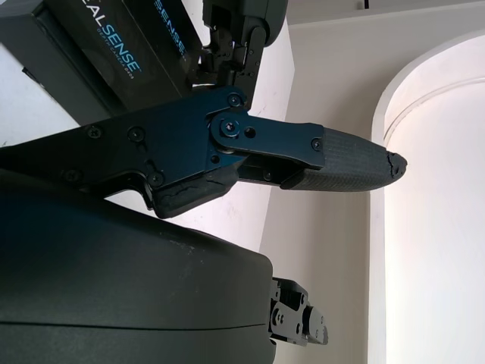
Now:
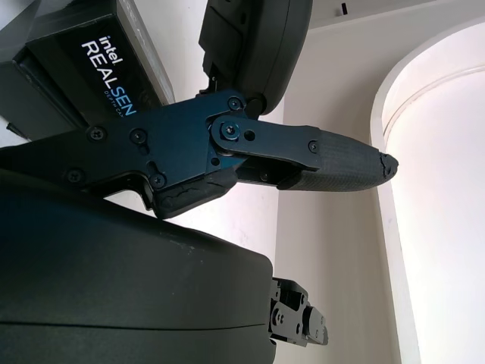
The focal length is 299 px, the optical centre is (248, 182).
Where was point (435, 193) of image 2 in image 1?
[427, 196]
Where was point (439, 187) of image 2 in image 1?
[431, 190]
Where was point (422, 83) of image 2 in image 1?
[431, 87]
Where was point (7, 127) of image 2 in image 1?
[23, 71]
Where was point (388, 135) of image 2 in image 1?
[390, 135]
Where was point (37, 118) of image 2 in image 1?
[49, 68]
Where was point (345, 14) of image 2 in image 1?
[366, 8]
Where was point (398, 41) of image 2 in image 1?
[413, 42]
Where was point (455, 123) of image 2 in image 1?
[457, 130]
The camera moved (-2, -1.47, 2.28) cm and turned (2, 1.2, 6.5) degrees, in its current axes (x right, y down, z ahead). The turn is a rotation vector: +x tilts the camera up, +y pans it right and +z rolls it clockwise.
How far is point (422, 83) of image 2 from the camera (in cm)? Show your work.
In image 1: (431, 87)
Lens distortion: small
With the camera's turn undone = (431, 87) rotated by (-2, -1.2, -6.5) degrees = (409, 80)
Parallax in x = 409 − 422 = -13 px
Pixels from centre = 409 − 248 = 161 px
Depth = (focal length × move right − pixels from centre × move ahead) ÷ parallax = (299 × (-2) − 161 × 2.28) ÷ (-13) = (-598 − 367.08) ÷ (-13) = -965.08 ÷ (-13) = 74.2 cm
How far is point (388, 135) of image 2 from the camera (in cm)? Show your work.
In image 1: (390, 135)
Lens distortion: small
With the camera's turn undone = (390, 135) rotated by (-2, -1.2, -6.5) degrees = (376, 131)
Parallax in x = 376 − 388 = -12 px
Pixels from centre = 376 − 248 = 128 px
Depth = (focal length × move right − pixels from centre × move ahead) ÷ parallax = (299 × (-2) − 128 × 2.28) ÷ (-12) = (-598 − 291.84) ÷ (-12) = -889.84 ÷ (-12) = 74.2 cm
